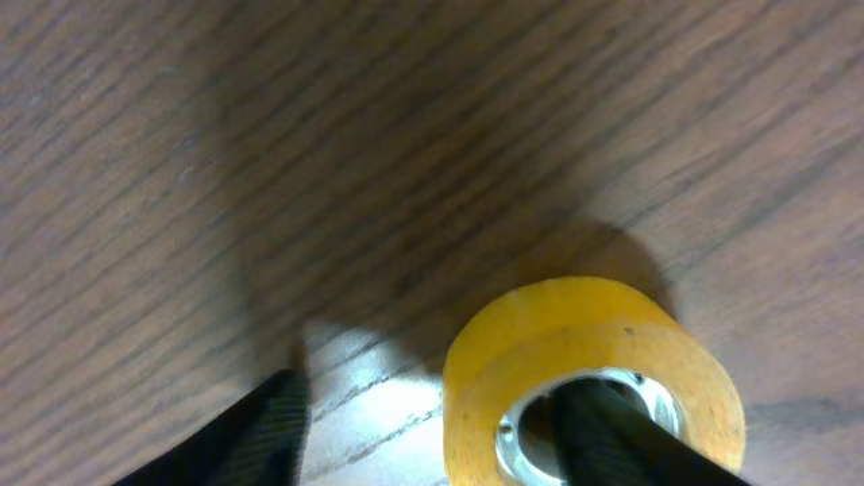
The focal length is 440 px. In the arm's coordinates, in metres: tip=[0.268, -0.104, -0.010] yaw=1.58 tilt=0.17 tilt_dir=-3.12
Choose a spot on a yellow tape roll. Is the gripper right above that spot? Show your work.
Yellow tape roll: at (564, 326)
Going straight down, the gripper lands at: (427, 388)
Error right in the image ≈ 0.023 m
Error up in the image ≈ 0.025 m
Image right, in the arm's axes = (cos(yaw), sin(yaw)) = (cos(1.58), sin(1.58)) = (-0.009, 1.000)
Image up, in the arm's axes = (-sin(yaw), cos(yaw)) = (-1.000, -0.009)
Move = error right · image right + error up · image up = 0.023 · (-0.009, 1.000) + 0.025 · (-1.000, -0.009) = (-0.025, 0.023) m
New position = tip + move = (0.268, -0.104) + (-0.025, 0.023) = (0.243, -0.081) m
Distance to move = √((-0.025)² + 0.023²) = 0.034 m
Lined up (within 0.02 m)? 0.034 ≥ 0.02, so no
